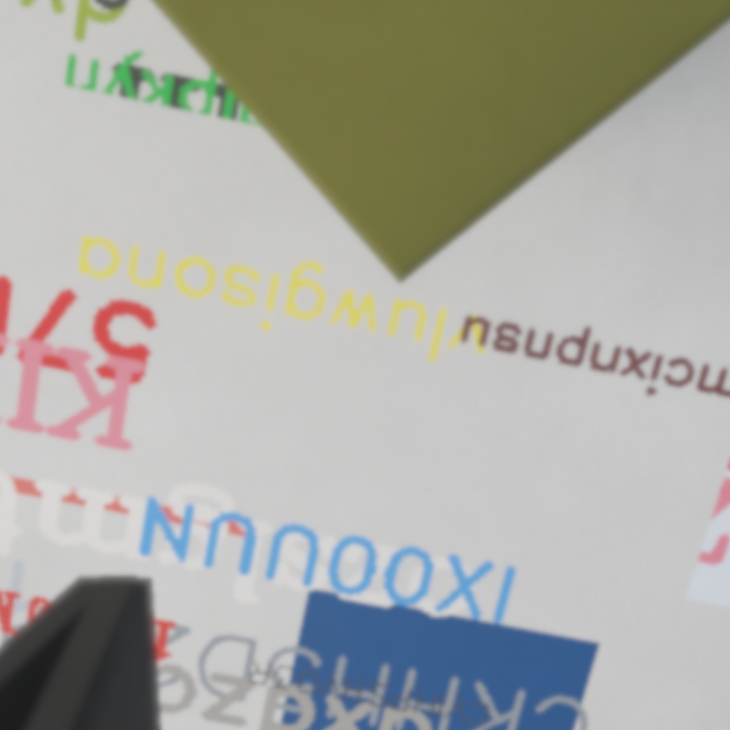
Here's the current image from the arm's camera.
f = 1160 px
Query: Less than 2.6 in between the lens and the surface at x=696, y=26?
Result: Nope.
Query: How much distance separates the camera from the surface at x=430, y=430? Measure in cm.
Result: 15.0 cm.
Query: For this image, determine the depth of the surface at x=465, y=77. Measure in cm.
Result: 10.0 cm.
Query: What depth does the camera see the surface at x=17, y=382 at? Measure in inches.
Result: 5.9 in.
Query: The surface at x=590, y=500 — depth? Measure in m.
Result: 0.153 m.
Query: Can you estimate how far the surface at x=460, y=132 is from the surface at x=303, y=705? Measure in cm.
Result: 9.5 cm.
